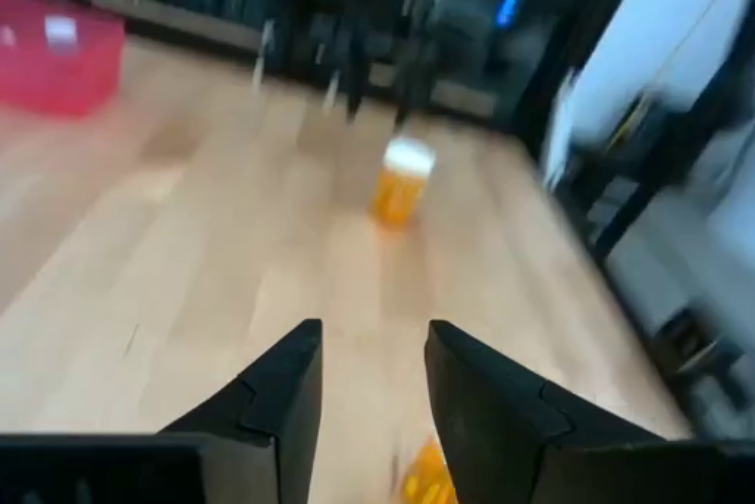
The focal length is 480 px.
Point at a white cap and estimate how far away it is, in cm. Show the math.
Position in the image: (409, 155)
Endpoints: (387, 150), (434, 162)
Span in pixels = sqrt((434 - 387)**2 + (162 - 150)**2) = 49 px
Actual span ~ 4.5 cm
Depth = focal length * actual span / span in pixels = 480 * 4.5 / 49 = 44.1 cm
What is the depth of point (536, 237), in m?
0.53
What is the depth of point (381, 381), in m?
0.31
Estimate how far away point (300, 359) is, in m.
0.08
